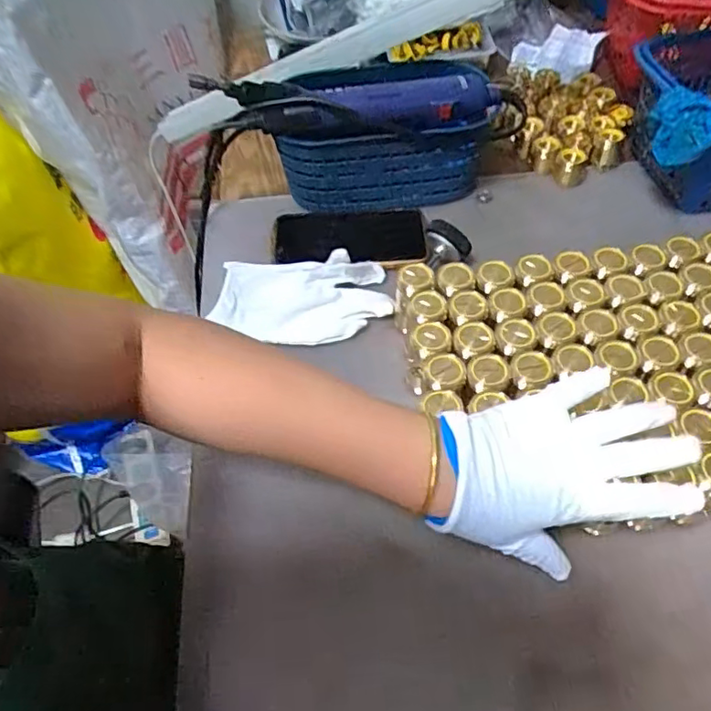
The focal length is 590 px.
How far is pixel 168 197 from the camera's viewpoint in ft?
2.690

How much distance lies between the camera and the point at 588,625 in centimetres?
38.4

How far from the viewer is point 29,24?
2.240 ft

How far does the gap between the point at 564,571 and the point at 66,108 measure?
687mm

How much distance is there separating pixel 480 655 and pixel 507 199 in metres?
0.444

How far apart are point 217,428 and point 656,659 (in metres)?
0.310

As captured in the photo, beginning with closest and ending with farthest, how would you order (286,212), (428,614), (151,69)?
1. (428,614)
2. (286,212)
3. (151,69)

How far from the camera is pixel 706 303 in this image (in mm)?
461

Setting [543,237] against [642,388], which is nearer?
[642,388]

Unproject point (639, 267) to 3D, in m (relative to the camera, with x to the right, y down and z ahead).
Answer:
(0.232, -0.072, 0.483)

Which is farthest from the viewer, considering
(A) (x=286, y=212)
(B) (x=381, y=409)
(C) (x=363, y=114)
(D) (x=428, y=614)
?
(A) (x=286, y=212)

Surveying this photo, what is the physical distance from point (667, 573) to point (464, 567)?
0.137m

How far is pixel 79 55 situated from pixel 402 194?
0.447 m

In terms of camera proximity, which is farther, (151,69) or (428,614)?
(151,69)

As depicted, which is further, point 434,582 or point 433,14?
point 433,14

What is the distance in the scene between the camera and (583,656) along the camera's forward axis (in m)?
0.374

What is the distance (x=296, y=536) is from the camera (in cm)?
42.1

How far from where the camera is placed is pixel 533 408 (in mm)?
373

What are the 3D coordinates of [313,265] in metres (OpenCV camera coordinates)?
(-0.039, -0.084, 0.550)

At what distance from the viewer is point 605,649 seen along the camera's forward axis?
376 mm

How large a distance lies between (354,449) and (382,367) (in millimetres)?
174

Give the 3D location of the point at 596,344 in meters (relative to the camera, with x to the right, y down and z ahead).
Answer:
(0.181, -0.009, 0.445)

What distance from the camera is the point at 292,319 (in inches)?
21.17
